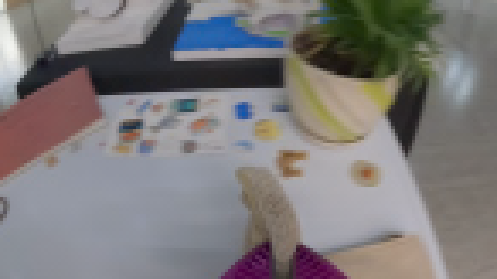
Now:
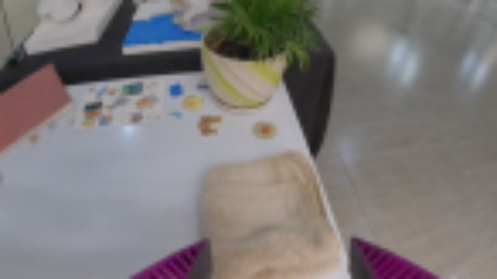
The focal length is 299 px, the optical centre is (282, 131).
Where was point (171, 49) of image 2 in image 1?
[235, 57]
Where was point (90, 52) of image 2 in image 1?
[132, 56]
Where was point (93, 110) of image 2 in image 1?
[131, 130]
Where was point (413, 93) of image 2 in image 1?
[479, 116]
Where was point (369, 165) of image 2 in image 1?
[437, 194]
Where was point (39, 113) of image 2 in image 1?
[61, 129]
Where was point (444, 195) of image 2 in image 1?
out of view
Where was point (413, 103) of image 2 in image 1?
[480, 127]
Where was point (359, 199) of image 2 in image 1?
hidden
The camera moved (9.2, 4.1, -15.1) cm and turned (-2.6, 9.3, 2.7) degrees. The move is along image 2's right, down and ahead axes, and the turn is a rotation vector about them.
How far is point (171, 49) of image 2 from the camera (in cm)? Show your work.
In image 1: (235, 57)
Lens distortion: too large to triangulate
Estimated depth ≈ 81.5 cm
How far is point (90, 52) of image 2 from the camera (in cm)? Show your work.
In image 1: (132, 56)
Lens distortion: too large to triangulate
Estimated depth ≈ 78.8 cm
